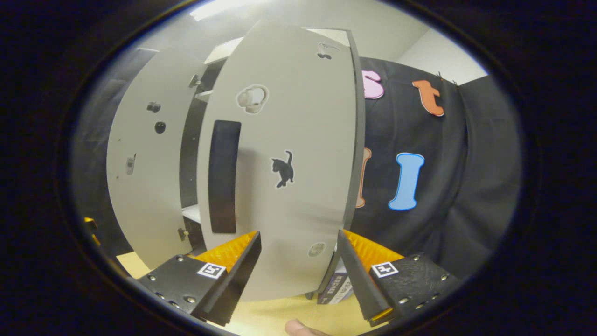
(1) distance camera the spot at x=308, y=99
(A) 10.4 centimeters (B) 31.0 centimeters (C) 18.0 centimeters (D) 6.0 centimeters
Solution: A
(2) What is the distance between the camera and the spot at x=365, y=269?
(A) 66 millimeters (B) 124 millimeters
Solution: A
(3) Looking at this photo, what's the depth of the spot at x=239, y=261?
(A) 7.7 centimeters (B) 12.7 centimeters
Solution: A
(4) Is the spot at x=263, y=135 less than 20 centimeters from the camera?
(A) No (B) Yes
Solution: B
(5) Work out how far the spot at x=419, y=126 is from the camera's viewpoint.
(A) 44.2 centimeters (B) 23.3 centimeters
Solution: B
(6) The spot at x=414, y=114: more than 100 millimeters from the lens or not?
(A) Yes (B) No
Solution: A
